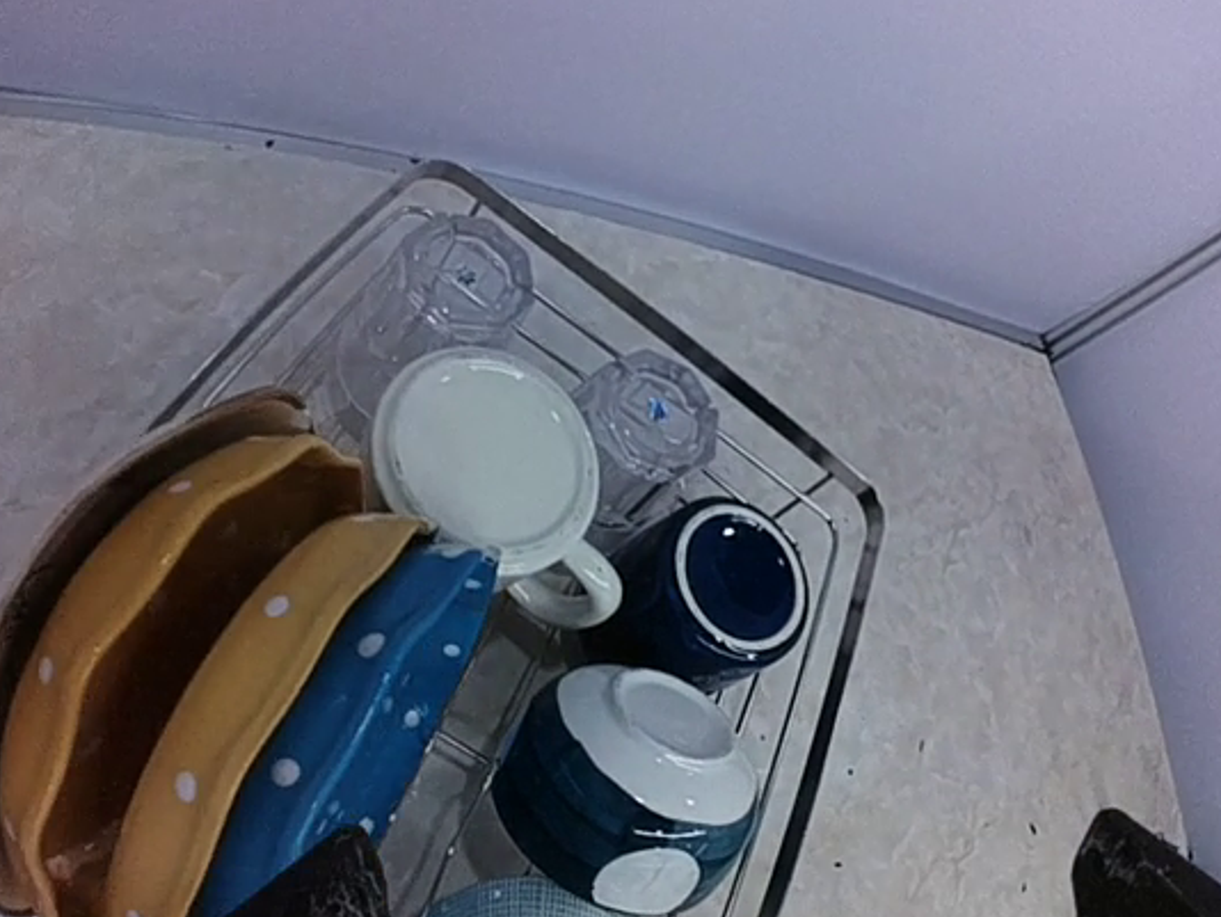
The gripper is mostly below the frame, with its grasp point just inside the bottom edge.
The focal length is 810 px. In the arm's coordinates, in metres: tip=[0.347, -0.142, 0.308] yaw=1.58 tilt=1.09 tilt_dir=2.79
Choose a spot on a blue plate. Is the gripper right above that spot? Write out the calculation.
Blue plate: pixel (337, 767)
Spot straight below the gripper: (348, 866)
Offset right in the picture ~ -0.035 m
Offset up in the picture ~ 0.021 m
Picture right, in the arm's axes = (cos(yaw), sin(yaw)) = (cos(1.58), sin(1.58)) = (-0.009, 1.000)
Picture up, in the arm's axes = (-sin(yaw), cos(yaw)) = (-1.000, -0.009)
Move = offset right * picture right + offset up * picture up = -0.035 * (-0.009, 1.000) + 0.021 * (-1.000, -0.009) = (-0.021, -0.035) m
New position = tip + move = (0.347, -0.142) + (-0.021, -0.035) = (0.326, -0.177) m
Length of the move = sqrt((-0.021)**2 + (-0.035)**2) = 0.041 m
Lined up (within 0.02 m)? 0.041 >= 0.02, so no
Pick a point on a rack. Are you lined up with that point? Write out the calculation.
Rack: pixel (449, 842)
Spot straight below the gripper: (348, 866)
Offset right in the picture ~ 0.048 m
Offset up in the picture ~ 0.019 m
Picture right, in the arm's axes = (cos(yaw), sin(yaw)) = (cos(1.58), sin(1.58)) = (-0.009, 1.000)
Picture up, in the arm's axes = (-sin(yaw), cos(yaw)) = (-1.000, -0.009)
Move = offset right * picture right + offset up * picture up = 0.048 * (-0.009, 1.000) + 0.019 * (-1.000, -0.009) = (-0.019, 0.048) m
New position = tip + move = (0.347, -0.142) + (-0.019, 0.048) = (0.328, -0.094) m
Length of the move = sqrt((-0.019)**2 + 0.048**2) = 0.052 m
Lined up (within 0.02 m)? 0.052 >= 0.02, so no
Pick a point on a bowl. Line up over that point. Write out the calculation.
Bowl: pixel (627, 778)
Spot straight below the gripper: (348, 866)
Offset right in the picture ~ 0.079 m
Offset up in the picture ~ 0.041 m
Picture right, in the arm's axes = (cos(yaw), sin(yaw)) = (cos(1.58), sin(1.58)) = (-0.009, 1.000)
Picture up, in the arm's axes = (-sin(yaw), cos(yaw)) = (-1.000, -0.009)
Move = offset right * picture right + offset up * picture up = 0.079 * (-0.009, 1.000) + 0.041 * (-1.000, -0.009) = (-0.042, 0.079) m
New position = tip + move = (0.347, -0.142) + (-0.042, 0.079) = (0.305, -0.063) m
Length of the move = sqrt((-0.042)**2 + 0.079**2) = 0.089 m
Lined up to begin with (within 0.02 m)? 0.089 >= 0.02, so no
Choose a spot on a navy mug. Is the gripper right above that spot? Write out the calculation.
Navy mug: pixel (712, 609)
Spot straight below the gripper: (348, 866)
Offset right in the picture ~ 0.123 m
Offset up in the picture ~ 0.120 m
Picture right, in the arm's axes = (cos(yaw), sin(yaw)) = (cos(1.58), sin(1.58)) = (-0.009, 1.000)
Picture up, in the arm's axes = (-sin(yaw), cos(yaw)) = (-1.000, -0.009)
Move = offset right * picture right + offset up * picture up = 0.123 * (-0.009, 1.000) + 0.120 * (-1.000, -0.009) = (-0.121, 0.122) m
New position = tip + move = (0.347, -0.142) + (-0.121, 0.122) = (0.226, -0.020) m
Length of the move = sqrt((-0.121)**2 + 0.122**2) = 0.172 m
Lined up (within 0.02 m)? 0.172 >= 0.02, so no
